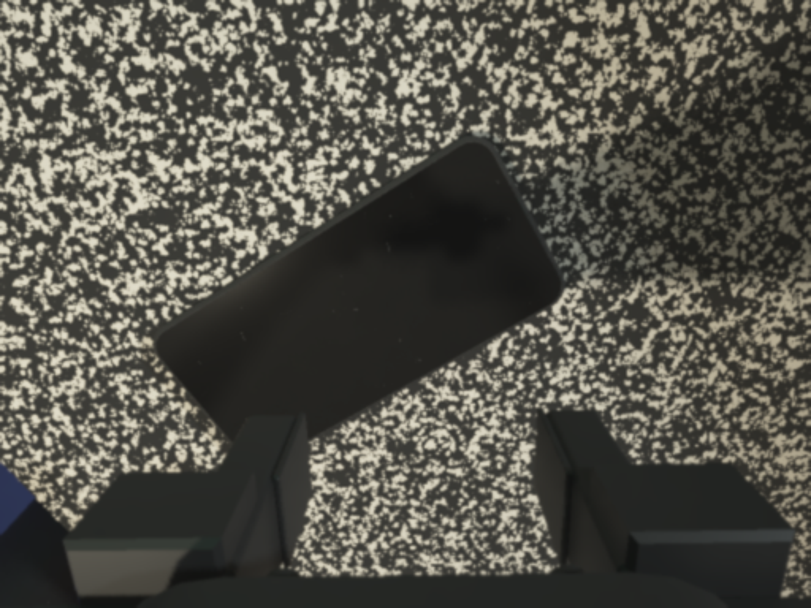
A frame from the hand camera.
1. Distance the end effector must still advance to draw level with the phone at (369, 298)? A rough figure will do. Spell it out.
nine centimetres
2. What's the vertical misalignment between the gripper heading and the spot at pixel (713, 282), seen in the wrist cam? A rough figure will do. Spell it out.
up: one centimetre
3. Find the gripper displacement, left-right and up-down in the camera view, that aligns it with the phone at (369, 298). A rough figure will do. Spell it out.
left: two centimetres; up: one centimetre
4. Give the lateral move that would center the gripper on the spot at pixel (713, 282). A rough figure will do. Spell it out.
right: eleven centimetres
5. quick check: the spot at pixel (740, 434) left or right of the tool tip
right
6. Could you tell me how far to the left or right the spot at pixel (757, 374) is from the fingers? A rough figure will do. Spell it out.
right: fourteen centimetres
